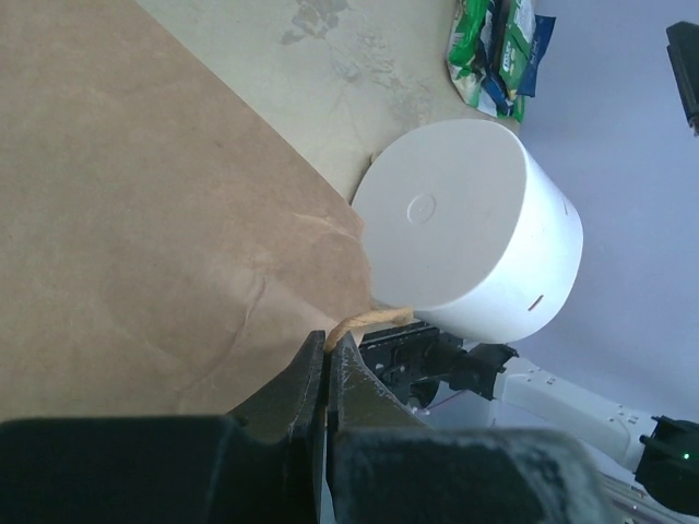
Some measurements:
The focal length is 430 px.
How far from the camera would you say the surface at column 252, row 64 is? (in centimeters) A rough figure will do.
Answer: Maybe 45 cm.
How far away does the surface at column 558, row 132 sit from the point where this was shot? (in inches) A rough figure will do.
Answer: Estimated at 33 in.
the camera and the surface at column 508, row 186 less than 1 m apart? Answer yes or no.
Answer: yes
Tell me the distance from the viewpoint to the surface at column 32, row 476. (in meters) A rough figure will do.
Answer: It's 0.03 m away.
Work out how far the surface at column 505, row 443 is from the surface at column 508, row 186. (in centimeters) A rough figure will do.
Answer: Close to 41 cm.
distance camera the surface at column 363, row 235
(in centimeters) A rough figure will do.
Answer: Estimated at 52 cm.
